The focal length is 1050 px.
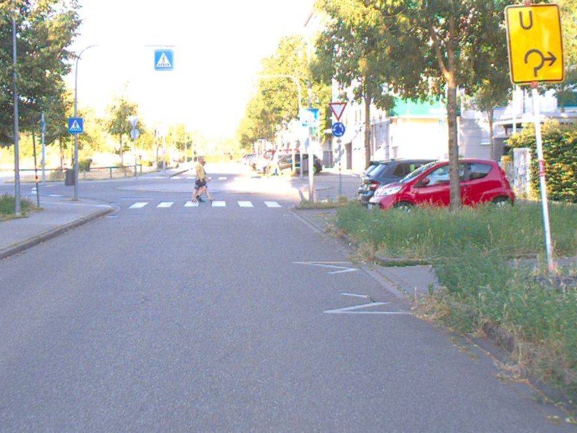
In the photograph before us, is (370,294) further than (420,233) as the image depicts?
No

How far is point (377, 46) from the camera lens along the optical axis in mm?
23918

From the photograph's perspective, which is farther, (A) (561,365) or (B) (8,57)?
(B) (8,57)

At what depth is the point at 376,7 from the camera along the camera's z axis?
20177mm

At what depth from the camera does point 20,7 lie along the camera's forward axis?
1175 inches

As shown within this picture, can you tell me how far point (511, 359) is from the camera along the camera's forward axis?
8.22 metres

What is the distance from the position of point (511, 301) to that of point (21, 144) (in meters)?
21.2

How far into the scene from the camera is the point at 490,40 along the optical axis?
72.3 feet

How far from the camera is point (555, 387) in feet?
23.1

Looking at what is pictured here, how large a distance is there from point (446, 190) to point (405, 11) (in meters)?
5.07

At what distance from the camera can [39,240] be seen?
21.0 m

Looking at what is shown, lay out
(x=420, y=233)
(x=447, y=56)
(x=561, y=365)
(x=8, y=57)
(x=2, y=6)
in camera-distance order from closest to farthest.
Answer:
(x=561, y=365) < (x=420, y=233) < (x=447, y=56) < (x=2, y=6) < (x=8, y=57)

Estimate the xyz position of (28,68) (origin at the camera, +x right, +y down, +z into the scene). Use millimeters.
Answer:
(-7245, -3923, 28876)

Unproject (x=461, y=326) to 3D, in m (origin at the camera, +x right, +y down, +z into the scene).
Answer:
(1.60, 0.96, 9.79)

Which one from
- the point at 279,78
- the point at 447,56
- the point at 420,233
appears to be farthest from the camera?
the point at 279,78

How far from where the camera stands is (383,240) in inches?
665

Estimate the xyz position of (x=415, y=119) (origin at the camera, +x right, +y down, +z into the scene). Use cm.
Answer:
(803, -581, 6637)

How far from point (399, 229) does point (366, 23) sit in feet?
21.9

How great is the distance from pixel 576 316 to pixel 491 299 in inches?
80.2

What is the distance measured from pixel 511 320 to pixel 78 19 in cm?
2225

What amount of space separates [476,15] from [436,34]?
105 cm

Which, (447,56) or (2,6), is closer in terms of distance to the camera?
(447,56)

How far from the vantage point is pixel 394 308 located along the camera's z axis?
437 inches
